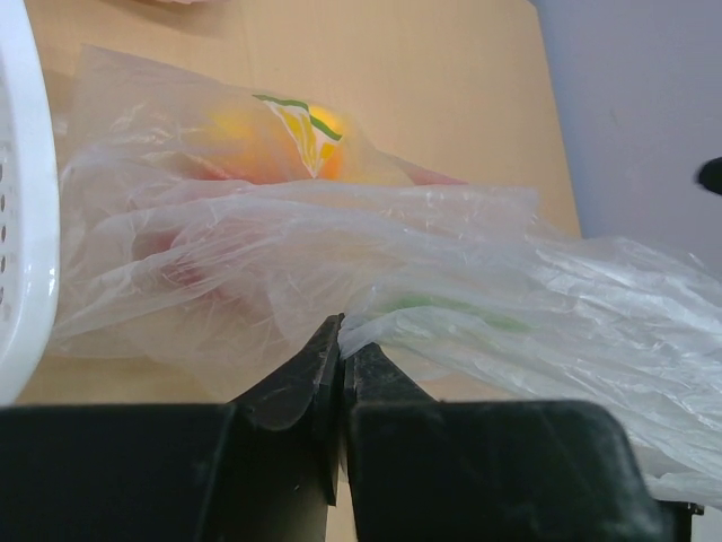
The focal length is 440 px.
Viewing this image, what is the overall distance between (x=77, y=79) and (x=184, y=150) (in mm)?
72

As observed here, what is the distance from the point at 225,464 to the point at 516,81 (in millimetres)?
746

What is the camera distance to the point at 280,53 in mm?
362

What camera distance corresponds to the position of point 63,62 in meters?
0.253

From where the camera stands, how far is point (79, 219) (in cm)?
23.2

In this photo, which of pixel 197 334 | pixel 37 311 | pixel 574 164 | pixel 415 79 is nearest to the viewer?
pixel 37 311

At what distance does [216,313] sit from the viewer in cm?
24.6

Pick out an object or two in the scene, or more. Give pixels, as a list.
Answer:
- plastic bag [340, 248]

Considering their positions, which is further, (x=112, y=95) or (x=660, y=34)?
(x=660, y=34)

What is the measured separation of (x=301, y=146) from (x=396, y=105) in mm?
214

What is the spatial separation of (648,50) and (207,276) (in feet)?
2.463

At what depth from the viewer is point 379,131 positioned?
1.402 ft

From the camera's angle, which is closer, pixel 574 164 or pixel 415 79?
pixel 415 79

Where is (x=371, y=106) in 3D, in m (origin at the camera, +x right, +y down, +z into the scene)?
(0.014, -0.161, 0.428)

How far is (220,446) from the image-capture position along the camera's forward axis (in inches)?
1.33

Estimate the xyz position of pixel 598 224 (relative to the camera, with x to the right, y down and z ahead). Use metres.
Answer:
(0.401, -0.081, 0.725)

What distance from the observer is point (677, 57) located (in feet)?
2.076

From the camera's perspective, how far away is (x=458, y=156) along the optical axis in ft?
1.698
